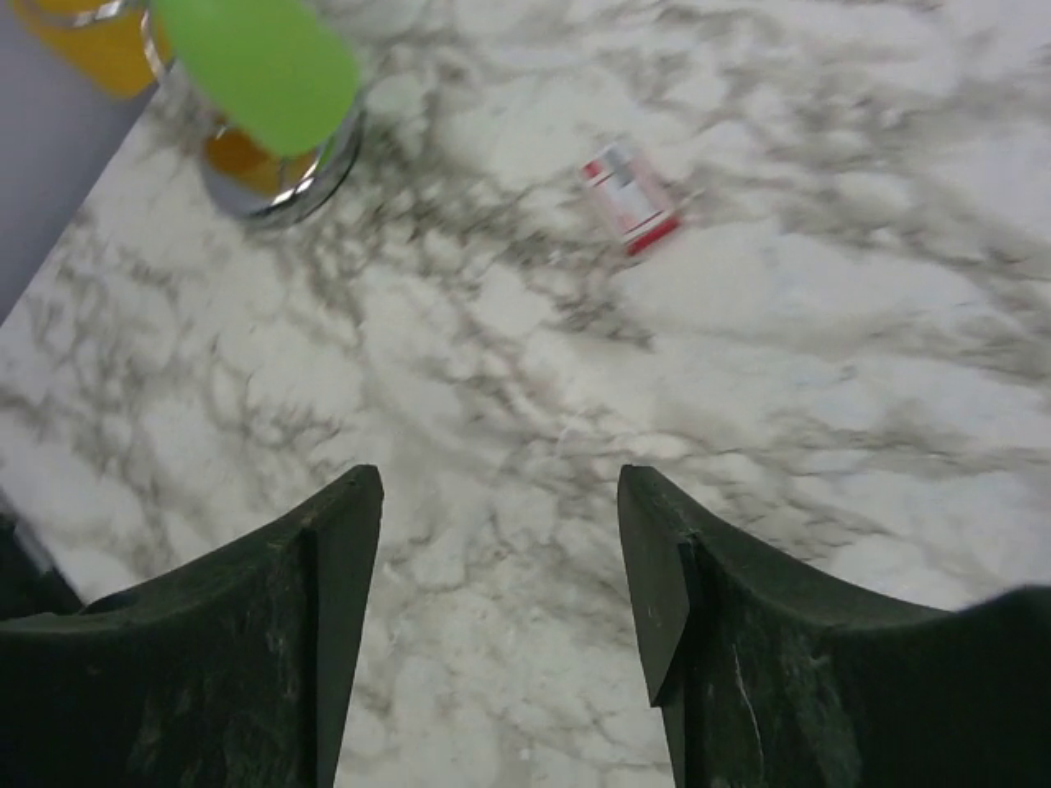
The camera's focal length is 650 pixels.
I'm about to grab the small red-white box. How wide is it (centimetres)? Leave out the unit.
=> 3.8
